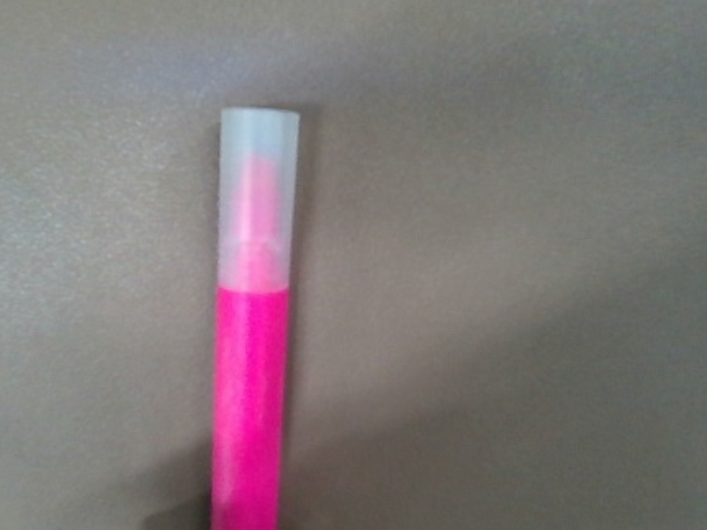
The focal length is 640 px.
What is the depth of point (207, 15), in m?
0.125
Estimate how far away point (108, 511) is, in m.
0.162
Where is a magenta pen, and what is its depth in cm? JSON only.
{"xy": [249, 450], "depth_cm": 13.9}
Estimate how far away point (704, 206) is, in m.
0.125
